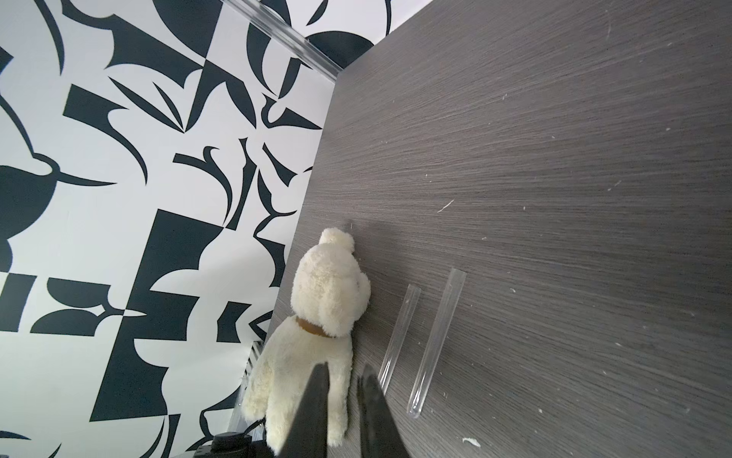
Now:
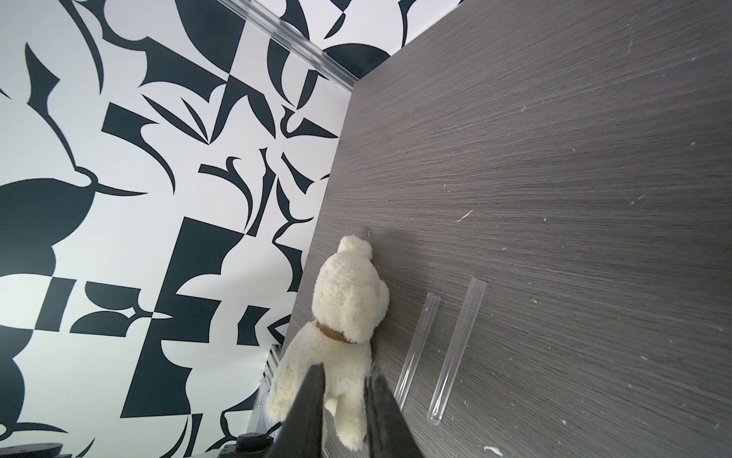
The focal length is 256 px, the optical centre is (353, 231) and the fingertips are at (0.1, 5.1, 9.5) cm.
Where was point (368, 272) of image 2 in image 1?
[348, 264]
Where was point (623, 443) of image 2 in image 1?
[597, 430]
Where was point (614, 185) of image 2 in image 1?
[591, 172]
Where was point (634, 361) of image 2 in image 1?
[609, 348]
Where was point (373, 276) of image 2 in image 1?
[354, 268]
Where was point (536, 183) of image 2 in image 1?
[516, 171]
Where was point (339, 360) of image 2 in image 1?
[319, 354]
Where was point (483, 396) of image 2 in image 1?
[462, 387]
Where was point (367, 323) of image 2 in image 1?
[347, 317]
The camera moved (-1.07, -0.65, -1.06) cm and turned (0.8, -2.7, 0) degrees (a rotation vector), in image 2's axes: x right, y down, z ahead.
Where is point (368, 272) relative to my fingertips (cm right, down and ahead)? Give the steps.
Match in image 1: (348, 264)
Lens distortion: small
Corrected for the turn = (348, 264) rotated by (-0.8, 2.7, 0) degrees = (360, 268)
Parallax in x = 360 - 368 = -8 px, too small to triangulate
Depth by eye ~ 33.3 cm
Right of the camera ~ 2.0 cm
Down from the camera ~ 5.0 cm
From the fingertips = (right, down, depth) - fingertips = (2.0, 5.0, 33.3) - (0.1, 5.1, 9.5) = (1.9, -0.1, 23.8) cm
Between the fingers? no
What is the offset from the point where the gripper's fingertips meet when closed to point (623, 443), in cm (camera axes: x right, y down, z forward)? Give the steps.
Match in image 1: (597, 430)
Lens distortion: small
Corrected for the turn = (597, 430) rotated by (-0.8, 2.7, 0) degrees = (624, 446)
Parallax in y = 446 - 443 = 3 px, too small to triangulate
Depth by eye ~ 16.6 cm
Right of the camera ~ 17.6 cm
Down from the camera ~ 12.8 cm
From the fingertips = (right, down, depth) - fingertips = (17.6, 12.8, 16.6) - (0.1, 5.1, 9.5) = (17.5, 7.7, 7.1) cm
Between the fingers? no
